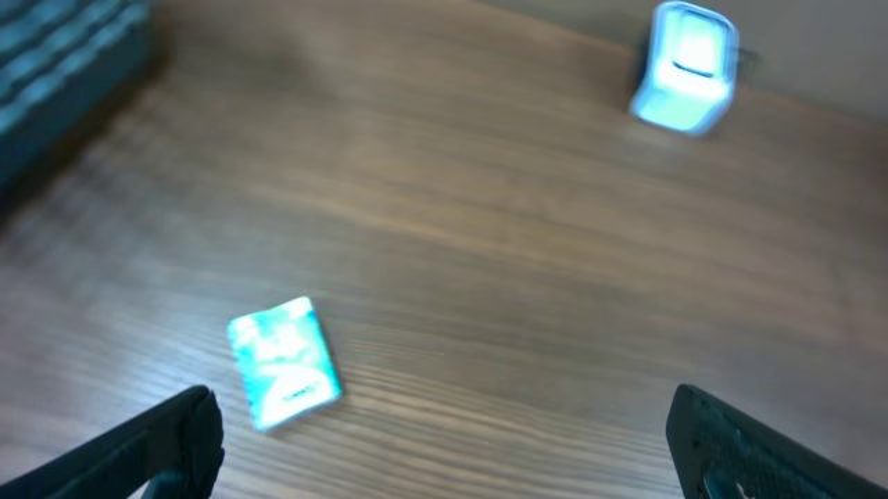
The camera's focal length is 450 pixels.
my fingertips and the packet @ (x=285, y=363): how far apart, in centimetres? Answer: 23.0 centimetres.
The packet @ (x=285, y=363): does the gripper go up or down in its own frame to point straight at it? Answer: Down.
